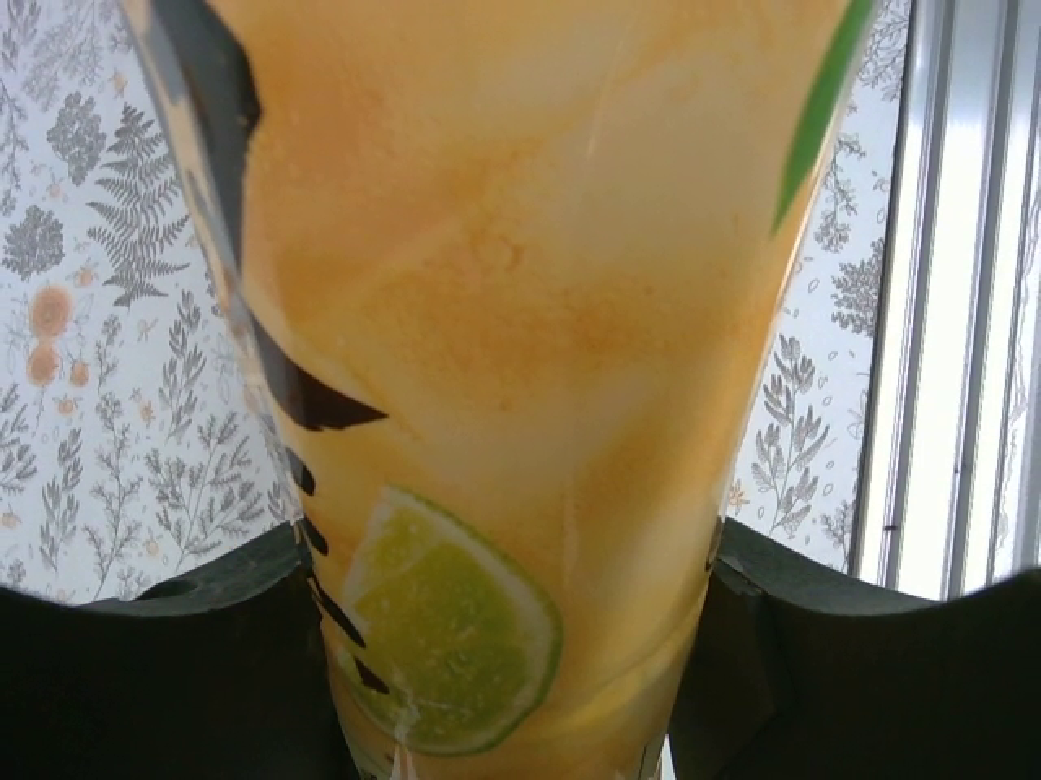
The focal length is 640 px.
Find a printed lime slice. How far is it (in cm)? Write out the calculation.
Pixel: (452, 667)
Edge pixels: (345, 592), (551, 683)
Size in the image = sqrt((551 - 345)**2 + (683 - 592)**2) = 225 px
Actual size ~ 2.7 cm
Distance = focal length * actual size / size in the image = 640 * 2.7 / 225 = 7.7 cm
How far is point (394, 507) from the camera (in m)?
0.064
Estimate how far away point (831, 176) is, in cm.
35.3
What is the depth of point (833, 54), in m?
0.051
